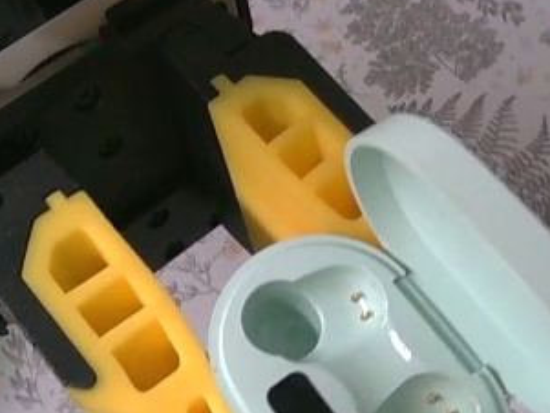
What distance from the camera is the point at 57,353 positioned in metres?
0.128

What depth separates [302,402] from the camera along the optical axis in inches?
4.74

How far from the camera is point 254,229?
0.575 ft

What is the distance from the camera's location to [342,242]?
5.26 inches

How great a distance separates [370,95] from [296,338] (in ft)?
1.469

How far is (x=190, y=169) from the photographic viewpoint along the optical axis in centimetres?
19.0

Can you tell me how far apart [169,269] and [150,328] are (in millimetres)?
385

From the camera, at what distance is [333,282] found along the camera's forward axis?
133mm

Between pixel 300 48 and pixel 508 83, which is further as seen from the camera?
pixel 508 83

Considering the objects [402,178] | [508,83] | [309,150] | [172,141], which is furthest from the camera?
[508,83]

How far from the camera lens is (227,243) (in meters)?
0.511

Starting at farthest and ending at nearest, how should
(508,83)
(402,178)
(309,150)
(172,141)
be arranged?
(508,83) → (172,141) → (309,150) → (402,178)

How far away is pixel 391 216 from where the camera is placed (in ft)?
0.429

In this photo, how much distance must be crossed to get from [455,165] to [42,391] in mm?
439

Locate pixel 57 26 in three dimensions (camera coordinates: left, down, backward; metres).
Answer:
(0.050, -0.041, -0.165)

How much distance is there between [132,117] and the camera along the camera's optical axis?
0.171 m

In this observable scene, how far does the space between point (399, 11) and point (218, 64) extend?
1.586 ft

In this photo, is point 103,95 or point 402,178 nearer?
point 402,178

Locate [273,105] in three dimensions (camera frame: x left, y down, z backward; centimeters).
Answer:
(0.1, -2.2, -15.7)

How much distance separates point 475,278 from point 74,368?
7.3 centimetres

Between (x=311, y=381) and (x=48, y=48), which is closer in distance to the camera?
(x=311, y=381)

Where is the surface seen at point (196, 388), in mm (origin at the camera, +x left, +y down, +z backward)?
(14, 33, -127)

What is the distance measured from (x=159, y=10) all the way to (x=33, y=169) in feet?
0.170
